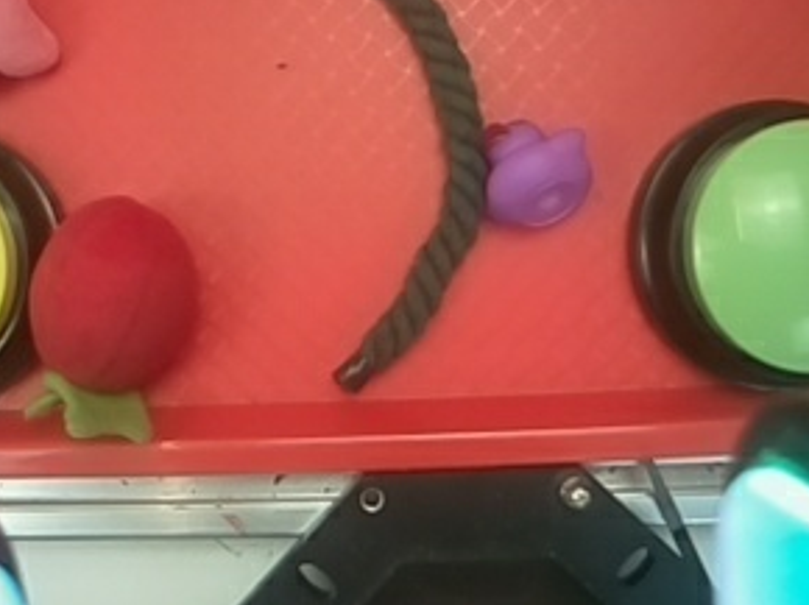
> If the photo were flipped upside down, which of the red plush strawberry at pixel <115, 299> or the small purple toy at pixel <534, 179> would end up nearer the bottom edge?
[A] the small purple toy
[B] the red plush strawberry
[A] the small purple toy
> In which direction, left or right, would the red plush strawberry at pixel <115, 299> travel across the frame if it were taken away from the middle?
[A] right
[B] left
[B] left
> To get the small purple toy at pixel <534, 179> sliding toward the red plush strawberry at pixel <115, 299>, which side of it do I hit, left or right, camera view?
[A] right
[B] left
[A] right
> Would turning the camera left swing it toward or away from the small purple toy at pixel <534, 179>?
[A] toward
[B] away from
[B] away from
